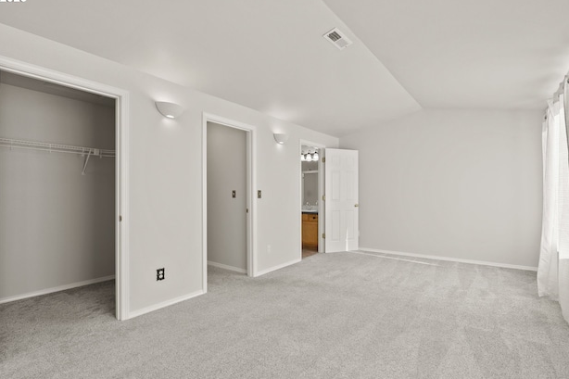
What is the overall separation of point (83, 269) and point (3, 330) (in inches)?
56.3

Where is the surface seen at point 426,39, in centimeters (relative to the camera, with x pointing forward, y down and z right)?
(298, -142, 134)

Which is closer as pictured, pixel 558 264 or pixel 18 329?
pixel 18 329

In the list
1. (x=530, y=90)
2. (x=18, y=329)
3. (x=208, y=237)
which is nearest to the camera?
(x=18, y=329)

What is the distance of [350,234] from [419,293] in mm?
2533

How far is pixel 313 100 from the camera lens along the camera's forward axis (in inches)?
177

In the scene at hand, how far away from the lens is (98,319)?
2.88 meters

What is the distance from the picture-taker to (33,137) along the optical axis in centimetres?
362

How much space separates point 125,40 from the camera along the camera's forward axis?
8.39ft

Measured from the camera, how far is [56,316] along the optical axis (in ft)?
9.69

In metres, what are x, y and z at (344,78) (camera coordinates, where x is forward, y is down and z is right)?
(4.00, -1.41, 0.76)

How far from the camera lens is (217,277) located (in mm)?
4282

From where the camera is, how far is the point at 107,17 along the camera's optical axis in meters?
2.29

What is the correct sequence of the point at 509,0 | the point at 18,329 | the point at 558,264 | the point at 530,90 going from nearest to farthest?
the point at 509,0
the point at 18,329
the point at 558,264
the point at 530,90

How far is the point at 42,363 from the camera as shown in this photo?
7.01 feet

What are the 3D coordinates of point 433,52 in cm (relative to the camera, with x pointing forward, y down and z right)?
(324, -141, 152)

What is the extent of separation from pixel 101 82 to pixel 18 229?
2.12 m

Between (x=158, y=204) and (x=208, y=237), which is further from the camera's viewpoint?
(x=208, y=237)

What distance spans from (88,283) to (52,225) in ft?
2.85

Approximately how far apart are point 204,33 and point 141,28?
0.49m

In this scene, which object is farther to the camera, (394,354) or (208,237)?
(208,237)

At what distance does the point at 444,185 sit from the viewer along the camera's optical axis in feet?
18.1

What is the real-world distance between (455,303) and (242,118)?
331 cm
